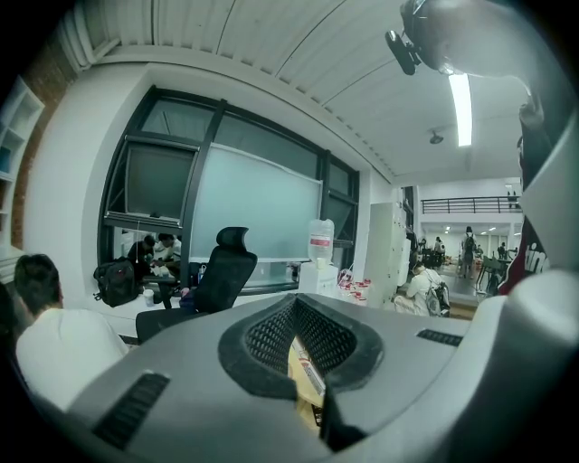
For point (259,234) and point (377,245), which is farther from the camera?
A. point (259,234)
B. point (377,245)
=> B
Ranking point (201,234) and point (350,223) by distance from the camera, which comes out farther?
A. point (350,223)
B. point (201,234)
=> A
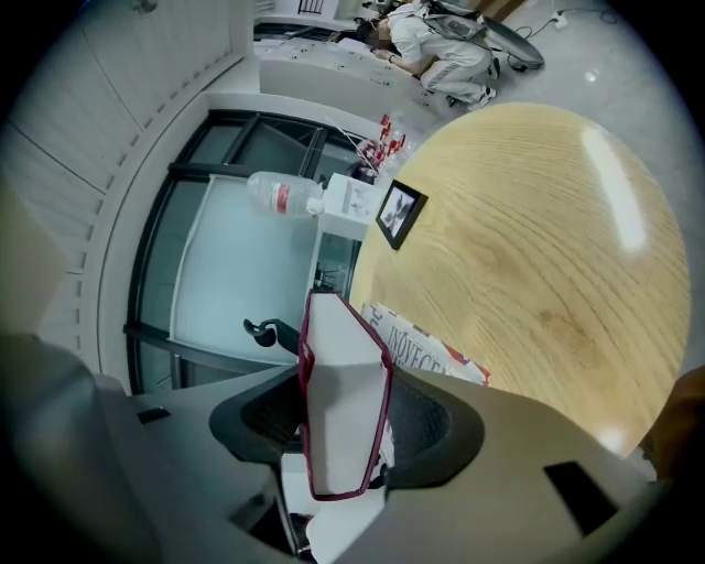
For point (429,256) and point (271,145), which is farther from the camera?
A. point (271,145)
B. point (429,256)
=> A
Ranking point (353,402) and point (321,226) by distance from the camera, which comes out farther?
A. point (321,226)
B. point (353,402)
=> A
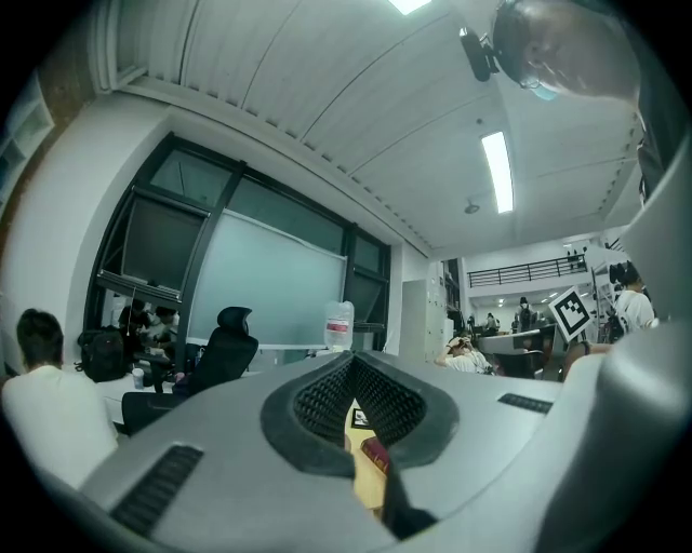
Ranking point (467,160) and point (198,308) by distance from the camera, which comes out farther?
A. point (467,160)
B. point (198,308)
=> A
